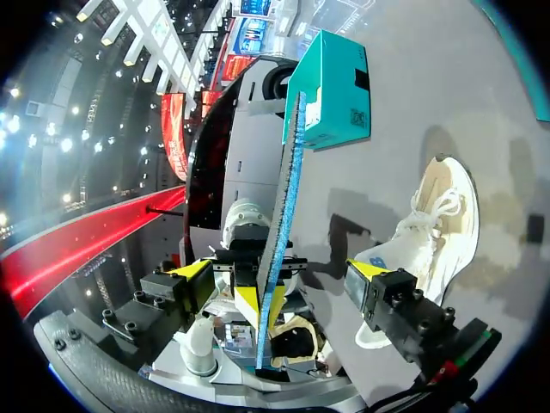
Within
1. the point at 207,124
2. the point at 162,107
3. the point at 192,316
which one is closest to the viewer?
the point at 192,316

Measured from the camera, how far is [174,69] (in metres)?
4.677

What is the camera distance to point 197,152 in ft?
8.118

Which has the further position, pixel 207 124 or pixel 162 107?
pixel 162 107

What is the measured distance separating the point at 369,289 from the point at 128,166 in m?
6.258

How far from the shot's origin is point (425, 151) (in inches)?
8.90

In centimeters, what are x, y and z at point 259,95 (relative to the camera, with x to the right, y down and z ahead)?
(-25.8, -158.4, 248.3)

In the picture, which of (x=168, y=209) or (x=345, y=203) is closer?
(x=345, y=203)

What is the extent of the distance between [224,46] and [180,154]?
4.374m

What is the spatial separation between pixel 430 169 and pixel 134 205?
6.411m

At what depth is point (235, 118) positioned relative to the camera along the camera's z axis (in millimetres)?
2464

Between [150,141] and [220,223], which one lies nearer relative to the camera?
[220,223]

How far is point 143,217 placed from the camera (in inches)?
192.83

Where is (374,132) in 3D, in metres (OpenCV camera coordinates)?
(0.231, -0.156, 0.368)

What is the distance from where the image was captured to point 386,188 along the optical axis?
0.331 metres

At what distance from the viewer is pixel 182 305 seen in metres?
0.065

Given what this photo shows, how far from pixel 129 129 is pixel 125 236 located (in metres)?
3.249

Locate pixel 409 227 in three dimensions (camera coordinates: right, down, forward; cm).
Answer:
(15.7, 3.4, 17.2)

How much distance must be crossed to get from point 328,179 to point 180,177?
223.08 inches

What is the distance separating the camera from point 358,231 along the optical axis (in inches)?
16.30

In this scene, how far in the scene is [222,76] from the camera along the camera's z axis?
497.7 cm

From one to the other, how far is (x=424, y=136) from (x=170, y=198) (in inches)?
258.77

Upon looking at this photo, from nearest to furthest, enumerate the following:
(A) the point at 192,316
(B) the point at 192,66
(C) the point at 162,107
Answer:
(A) the point at 192,316
(C) the point at 162,107
(B) the point at 192,66
